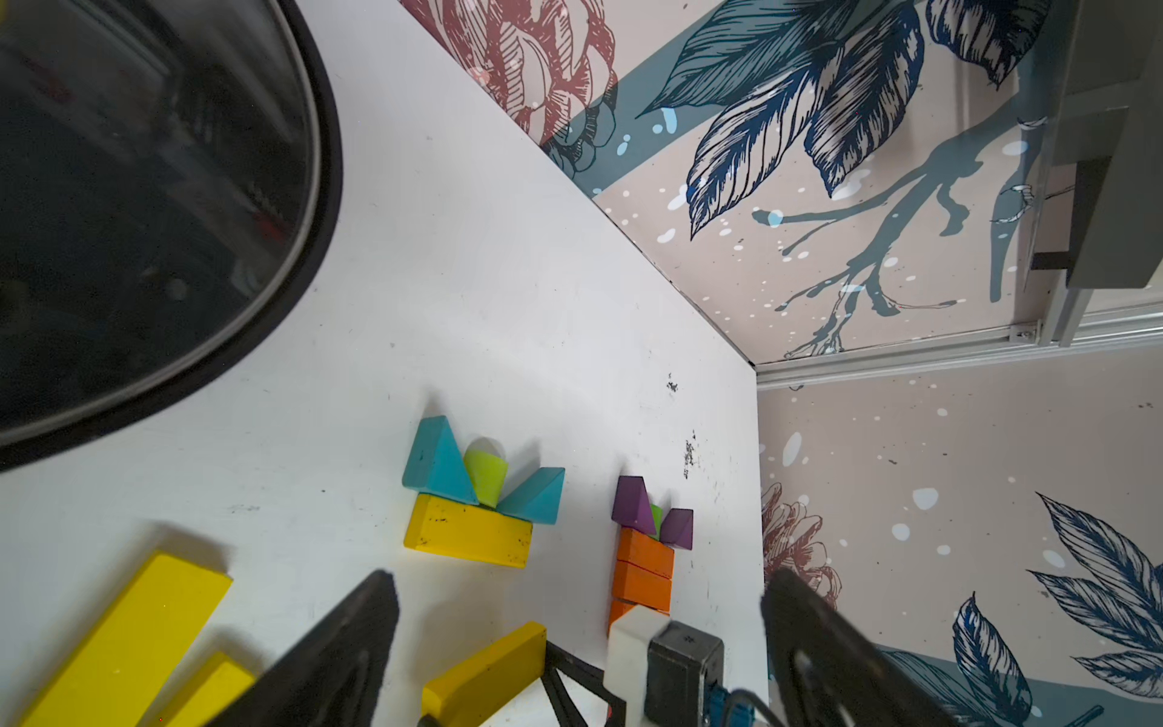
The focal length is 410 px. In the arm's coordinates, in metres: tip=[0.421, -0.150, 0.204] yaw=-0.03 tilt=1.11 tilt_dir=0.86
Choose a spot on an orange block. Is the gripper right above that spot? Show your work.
Orange block: pixel (639, 549)
Spot straight below the gripper: (292, 535)
Gap right in the picture ≈ 0.303 m
Gap up in the picture ≈ -0.033 m
Picture right, in the arm's axes = (cos(yaw), sin(yaw)) = (cos(-0.03), sin(-0.03)) = (1.000, -0.030)
Picture up, in the arm's axes = (-sin(yaw), cos(yaw)) = (0.030, 1.000)
Move = gap right · picture right + gap up · picture up = 0.303 · (1.000, -0.030) + (-0.033) · (0.030, 1.000) = (0.302, -0.042) m
Target = tip + move = (0.421, -0.150) + (0.302, -0.042) = (0.723, -0.192) m
Length of the move = √(0.302² + (-0.042)²) = 0.305 m
Lined up (within 0.02 m)? 0.305 ≥ 0.02, so no
